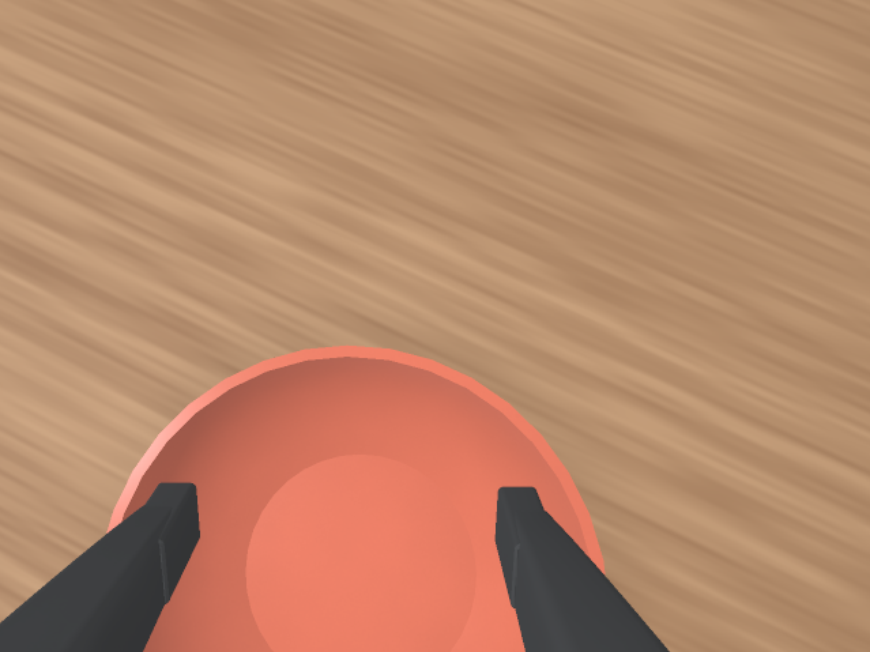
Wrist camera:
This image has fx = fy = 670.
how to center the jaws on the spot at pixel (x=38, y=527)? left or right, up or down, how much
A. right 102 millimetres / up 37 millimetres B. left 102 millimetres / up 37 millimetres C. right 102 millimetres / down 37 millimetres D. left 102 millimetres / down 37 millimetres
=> D.
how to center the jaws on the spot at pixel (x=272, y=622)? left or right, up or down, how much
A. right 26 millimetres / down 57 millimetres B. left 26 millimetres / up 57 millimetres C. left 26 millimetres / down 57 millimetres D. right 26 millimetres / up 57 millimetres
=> C.
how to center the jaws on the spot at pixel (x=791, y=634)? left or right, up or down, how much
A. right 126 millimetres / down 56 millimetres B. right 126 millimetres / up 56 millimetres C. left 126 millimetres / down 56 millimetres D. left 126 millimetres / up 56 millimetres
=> A.
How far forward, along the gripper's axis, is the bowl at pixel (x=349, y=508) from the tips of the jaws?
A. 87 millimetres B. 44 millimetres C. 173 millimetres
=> B.
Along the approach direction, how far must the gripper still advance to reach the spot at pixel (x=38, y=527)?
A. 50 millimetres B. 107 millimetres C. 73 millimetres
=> A.
